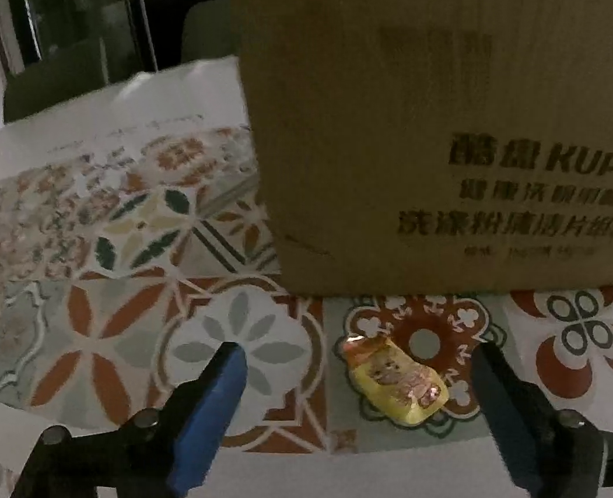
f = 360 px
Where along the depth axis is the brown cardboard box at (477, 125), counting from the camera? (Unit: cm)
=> Approx. 10.2 centimetres.
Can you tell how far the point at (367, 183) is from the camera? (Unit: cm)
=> Approx. 12.6 centimetres.
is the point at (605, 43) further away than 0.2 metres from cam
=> Nope.
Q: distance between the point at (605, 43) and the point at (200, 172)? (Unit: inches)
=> Approx. 11.1 inches.
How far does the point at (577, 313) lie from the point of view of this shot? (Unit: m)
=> Approx. 0.151 metres.
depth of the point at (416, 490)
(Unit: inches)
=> Approx. 4.4 inches.
